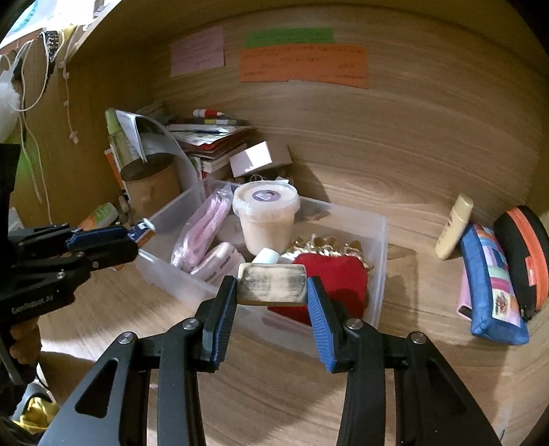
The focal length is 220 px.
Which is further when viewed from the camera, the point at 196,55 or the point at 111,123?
the point at 196,55

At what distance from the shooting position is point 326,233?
274 millimetres

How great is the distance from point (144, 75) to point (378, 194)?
21.96 inches

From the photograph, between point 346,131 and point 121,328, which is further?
point 346,131

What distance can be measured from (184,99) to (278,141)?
0.23 metres

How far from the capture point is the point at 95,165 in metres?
0.33

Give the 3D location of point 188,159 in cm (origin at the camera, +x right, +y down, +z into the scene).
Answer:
(-12.9, -9.6, 30.3)

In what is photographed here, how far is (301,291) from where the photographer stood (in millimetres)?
116

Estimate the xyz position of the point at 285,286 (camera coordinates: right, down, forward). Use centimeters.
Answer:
(0.6, 3.5, 11.7)

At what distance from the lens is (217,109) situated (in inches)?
14.35

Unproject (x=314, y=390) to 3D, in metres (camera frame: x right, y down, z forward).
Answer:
(0.037, 0.148, 0.151)

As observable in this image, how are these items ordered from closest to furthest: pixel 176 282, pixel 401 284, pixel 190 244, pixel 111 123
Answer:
1. pixel 176 282
2. pixel 190 244
3. pixel 401 284
4. pixel 111 123

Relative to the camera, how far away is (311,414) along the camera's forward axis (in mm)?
132

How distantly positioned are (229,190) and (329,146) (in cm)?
16.6

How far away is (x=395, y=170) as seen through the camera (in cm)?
28.7

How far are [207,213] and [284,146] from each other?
17.5cm

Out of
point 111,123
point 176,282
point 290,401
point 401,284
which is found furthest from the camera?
point 111,123

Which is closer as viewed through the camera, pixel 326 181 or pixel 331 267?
pixel 331 267

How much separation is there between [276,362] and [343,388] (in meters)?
0.07

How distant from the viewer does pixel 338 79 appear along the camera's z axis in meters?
0.25

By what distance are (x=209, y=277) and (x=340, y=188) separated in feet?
0.83

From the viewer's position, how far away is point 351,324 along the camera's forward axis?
0.07 metres

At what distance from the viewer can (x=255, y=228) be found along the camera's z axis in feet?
0.69
